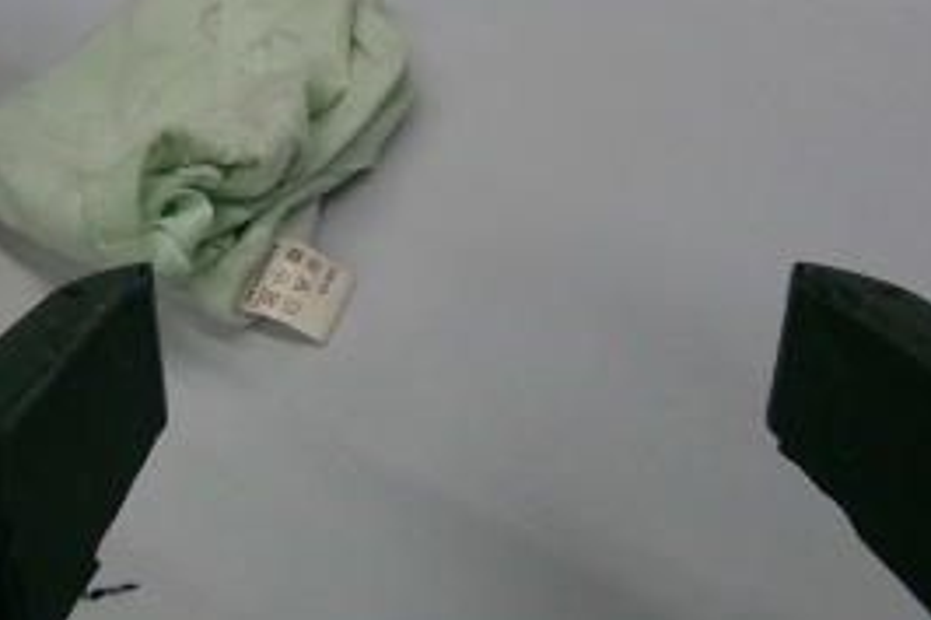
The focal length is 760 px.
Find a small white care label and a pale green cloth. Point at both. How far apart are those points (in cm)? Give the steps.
Small white care label: pixel (299, 292), depth ≈ 17.5 cm
Pale green cloth: pixel (159, 155), depth ≈ 16.8 cm
Difference across the image ≈ 4.3 cm
Depth difference = 17.5 - 16.8 = 0.7 cm
Straight-line distance = sqrt(difference across the image^2 + depth difference^2) = sqrt(4.3^2 + 0.7^2) = 4.4 cm
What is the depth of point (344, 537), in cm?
13.5
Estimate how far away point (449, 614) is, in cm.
12.5
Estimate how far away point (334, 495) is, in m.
0.141
